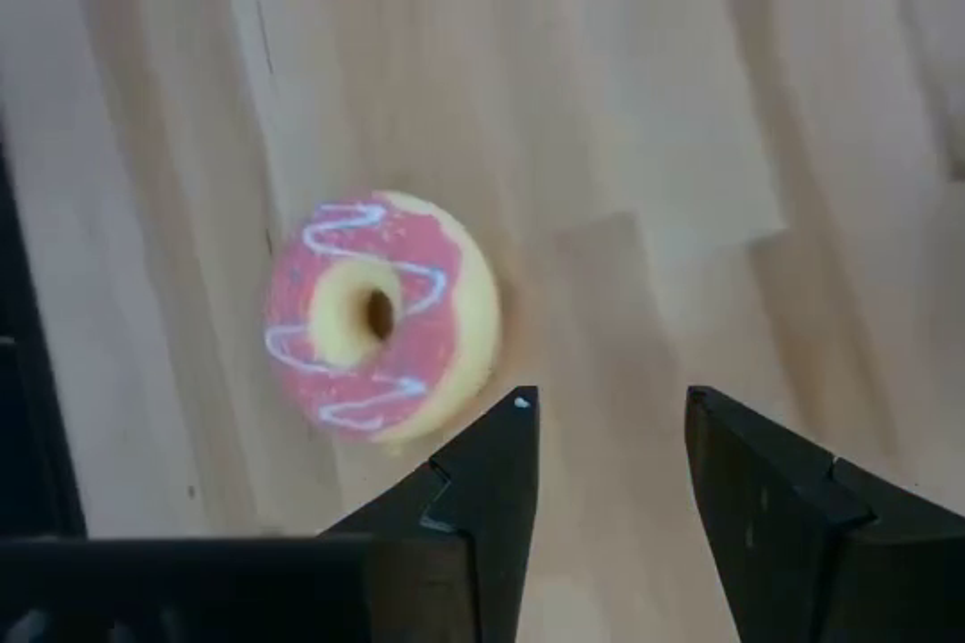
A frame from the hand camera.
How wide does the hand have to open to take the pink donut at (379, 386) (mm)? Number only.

77

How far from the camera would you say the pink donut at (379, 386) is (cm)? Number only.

18

